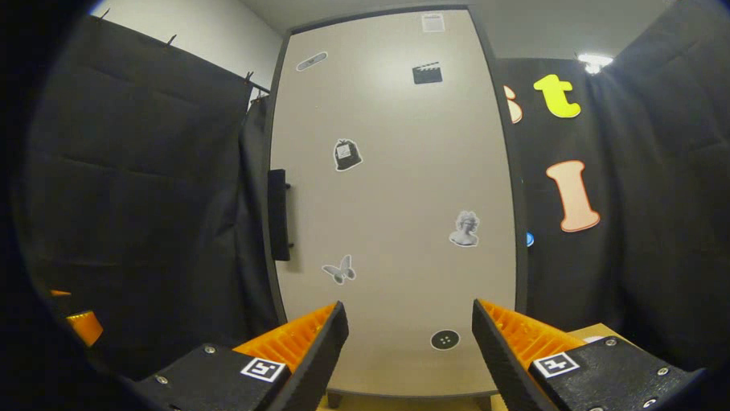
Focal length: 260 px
How far away from the viewer does the upright handle located at column 279, row 214 sit (cm)? Return JSON.
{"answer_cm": 35.9}
Report the depth value at the shut cabinet door located at column 392, row 216. [cm] Return JSON.
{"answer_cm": 34.0}
Do you think the spot at pixel column 298, row 352 or the spot at pixel column 285, row 187 is closer to the camera? Return JSON.
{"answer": "spot at pixel column 298, row 352"}
How far off is the spot at pixel column 340, row 278 from whoever took this picture (cm)? Return JSON.
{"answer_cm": 35.9}
Looking at this photo, is the spot at pixel column 513, row 212 or the spot at pixel column 371, row 236 farther from where the picture was taken? Return JSON.
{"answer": "spot at pixel column 371, row 236"}
Report the depth difference of the spot at pixel column 334, row 254 with respect to the spot at pixel column 325, row 352. [cm] Return JSON.
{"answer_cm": 25.0}
need distance the upright handle located at column 279, row 214 to the shut cabinet door located at column 392, row 216
[cm] Return JSON.
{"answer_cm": 16.2}
